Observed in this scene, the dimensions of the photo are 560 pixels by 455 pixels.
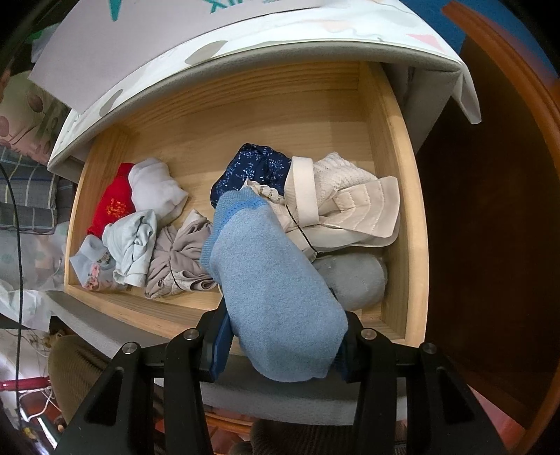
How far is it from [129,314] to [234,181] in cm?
16.3

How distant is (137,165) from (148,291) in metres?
0.159

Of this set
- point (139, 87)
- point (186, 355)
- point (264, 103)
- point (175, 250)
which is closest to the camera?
point (186, 355)

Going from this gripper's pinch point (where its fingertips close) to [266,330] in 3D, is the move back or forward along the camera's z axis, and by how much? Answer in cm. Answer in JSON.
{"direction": "back", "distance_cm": 4.4}

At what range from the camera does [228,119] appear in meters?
0.244

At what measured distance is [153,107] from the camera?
24.0 cm

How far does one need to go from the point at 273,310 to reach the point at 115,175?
1.199 ft

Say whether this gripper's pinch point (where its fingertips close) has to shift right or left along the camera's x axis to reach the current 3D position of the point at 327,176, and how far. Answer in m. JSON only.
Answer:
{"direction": "right", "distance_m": 0.030}

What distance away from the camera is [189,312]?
0.192 meters

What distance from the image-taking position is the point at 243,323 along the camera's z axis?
3.52 inches

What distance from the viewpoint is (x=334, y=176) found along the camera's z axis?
135 millimetres

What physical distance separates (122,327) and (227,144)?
23.2cm

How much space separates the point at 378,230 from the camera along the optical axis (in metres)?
0.123

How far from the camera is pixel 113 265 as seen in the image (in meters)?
0.204

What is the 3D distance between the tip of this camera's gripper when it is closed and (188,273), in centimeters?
9.4

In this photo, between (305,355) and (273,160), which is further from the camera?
(273,160)

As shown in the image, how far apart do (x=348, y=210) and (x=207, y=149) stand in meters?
0.199

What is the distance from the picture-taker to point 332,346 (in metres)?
0.078

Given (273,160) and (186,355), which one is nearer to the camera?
(186,355)

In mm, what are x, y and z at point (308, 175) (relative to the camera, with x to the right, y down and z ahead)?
(18, -40, 129)

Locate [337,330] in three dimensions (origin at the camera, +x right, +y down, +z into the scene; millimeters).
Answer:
(24, 38, 80)

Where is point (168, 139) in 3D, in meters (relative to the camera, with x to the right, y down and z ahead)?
(-0.167, -0.150, 0.264)

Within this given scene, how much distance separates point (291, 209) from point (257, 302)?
0.066 metres

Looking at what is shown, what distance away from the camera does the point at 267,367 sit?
0.083 m

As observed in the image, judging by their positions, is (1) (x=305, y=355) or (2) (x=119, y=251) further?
(2) (x=119, y=251)

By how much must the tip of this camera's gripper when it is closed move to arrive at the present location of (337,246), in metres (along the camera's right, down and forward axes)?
(0.036, -0.032, 0.007)

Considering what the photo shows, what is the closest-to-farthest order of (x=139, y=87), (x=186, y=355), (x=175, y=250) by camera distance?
1. (x=186, y=355)
2. (x=139, y=87)
3. (x=175, y=250)
